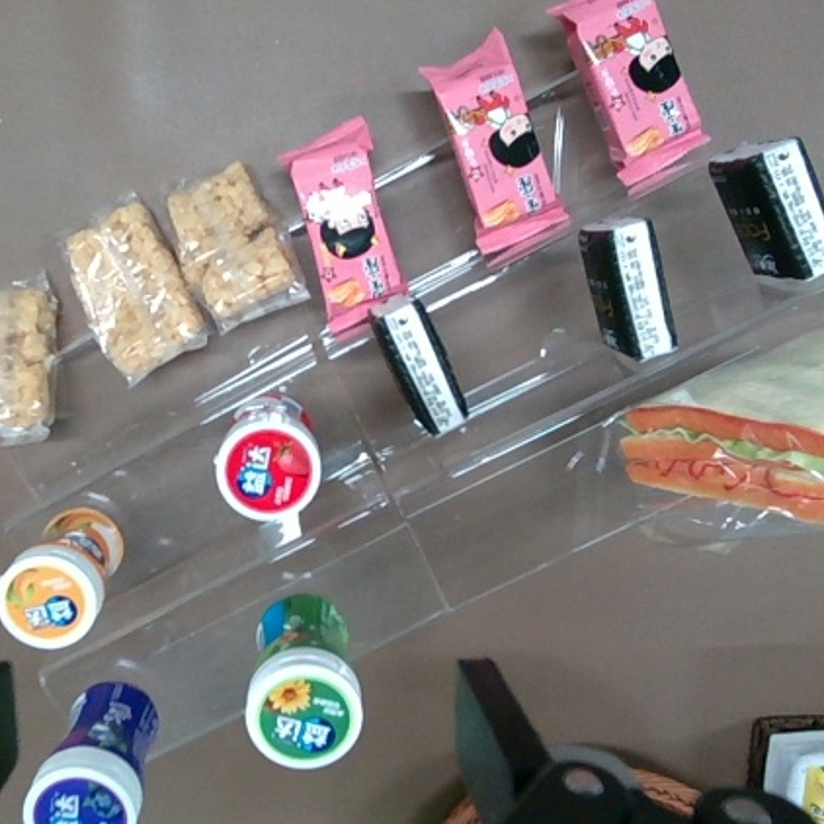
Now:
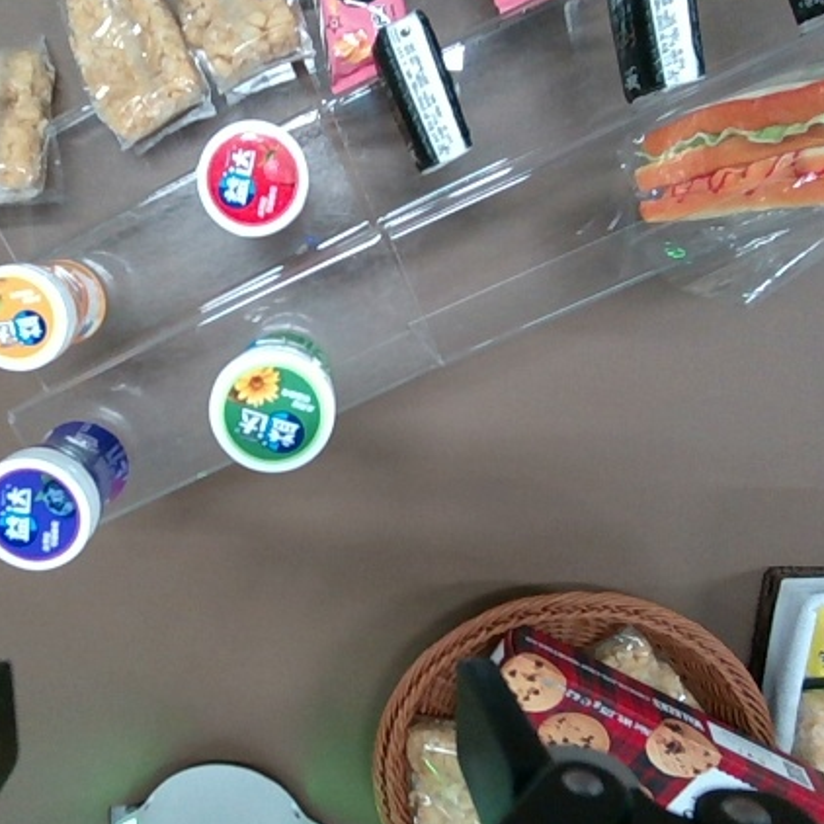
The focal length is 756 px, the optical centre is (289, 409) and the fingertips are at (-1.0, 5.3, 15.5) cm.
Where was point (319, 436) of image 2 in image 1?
[349, 735]
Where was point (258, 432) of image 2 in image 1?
[293, 736]
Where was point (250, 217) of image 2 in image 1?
[268, 505]
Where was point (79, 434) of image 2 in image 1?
[112, 704]
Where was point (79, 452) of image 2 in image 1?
[116, 732]
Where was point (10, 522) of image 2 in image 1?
out of view
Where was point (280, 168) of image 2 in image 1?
[294, 461]
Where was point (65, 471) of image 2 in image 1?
[110, 775]
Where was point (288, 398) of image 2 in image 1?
[320, 705]
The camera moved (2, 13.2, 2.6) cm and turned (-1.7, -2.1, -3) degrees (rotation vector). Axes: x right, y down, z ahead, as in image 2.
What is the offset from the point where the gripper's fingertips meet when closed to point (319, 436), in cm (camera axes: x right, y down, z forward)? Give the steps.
Same point in image 1: (349, 735)
Lens distortion: small
Corrected for the turn = (349, 735) rotated by (1.7, 2.1, 3) degrees = (360, 713)
Parallax in y = 713 − 436 = 277 px
Pixels from centre = 713 − 409 = 304 px
Depth = (focal length × move down − pixels from centre × move ahead) ÷ parallax = (756 × 13.2 − 304 × 2.6) ÷ 277 = (9979.2 − 790.4) ÷ 277 = 9188.8 ÷ 277 = 33.2 cm
Right of the camera = (x − centre x) × depth ÷ focal length = (319 − 289) × 33.2 ÷ 756 = 1.3 cm
Down from the camera = (y − centre y) × depth ÷ focal length = (436 − 409) × 33.2 ÷ 756 = 1.2 cm
Offset = (right, down, depth) − fingertips = (1.3, 1.2, 33.2) − (-1.0, 5.3, 15.5) = (2.3, -4.1, 17.7) cm
Is that point where the fingertips would close? no
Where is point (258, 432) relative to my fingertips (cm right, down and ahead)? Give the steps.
Same point in image 1: (293, 736)
Lens distortion: small
Corrected for the turn = (293, 736) rotated by (1.7, 2.1, 3) degrees = (304, 710)
Parallax in y = 710 − 432 = 278 px
Pixels from centre = 710 − 409 = 301 px
Depth = (focal length × move down − pixels from centre × move ahead) ÷ parallax = (756 × 13.2 − 301 × 2.6) ÷ 278 = (9979.2 − 782.6) ÷ 278 = 9196.6 ÷ 278 = 33.1 cm
Right of the camera = (x − centre x) × depth ÷ focal length = (258 − 289) × 33.1 ÷ 756 = -1.4 cm
Down from the camera = (y − centre y) × depth ÷ focal length = (432 − 409) × 33.1 ÷ 756 = 1.0 cm
Offset = (right, down, depth) − fingertips = (-1.4, 1.0, 33.1) − (-1.0, 5.3, 15.5) = (-0.4, -4.3, 17.6) cm
Is that point where the fingertips would close? no
